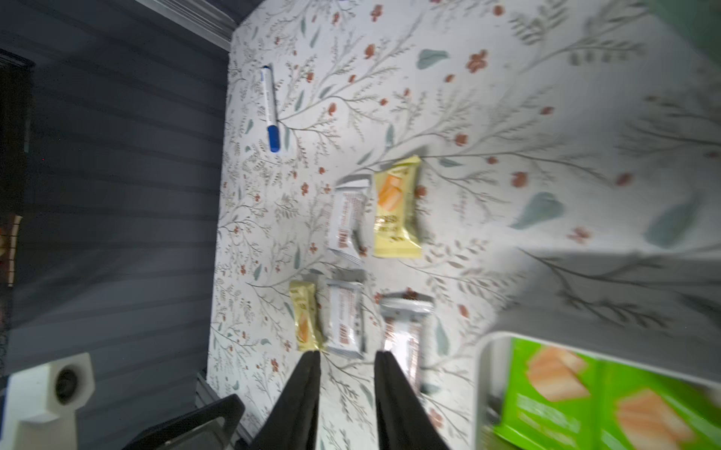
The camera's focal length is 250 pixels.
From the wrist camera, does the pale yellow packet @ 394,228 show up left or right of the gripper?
right
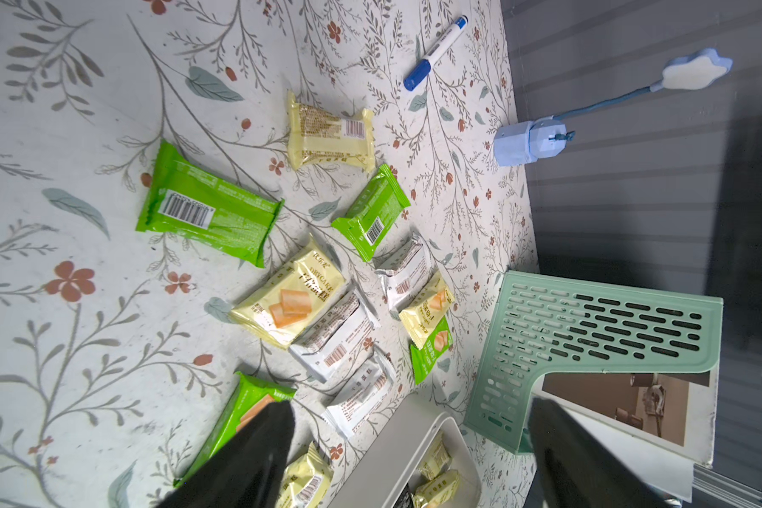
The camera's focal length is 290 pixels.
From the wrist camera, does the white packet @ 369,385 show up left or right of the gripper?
left
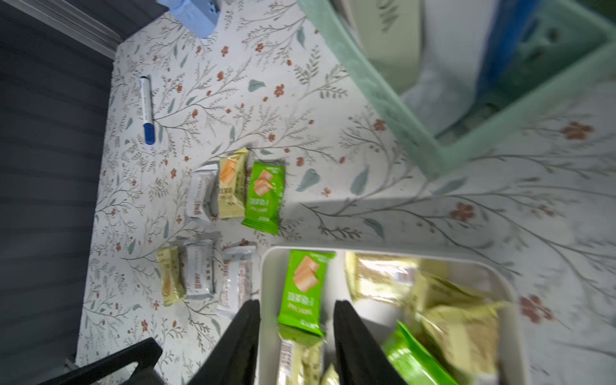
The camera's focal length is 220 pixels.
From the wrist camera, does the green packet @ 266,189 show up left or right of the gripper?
left
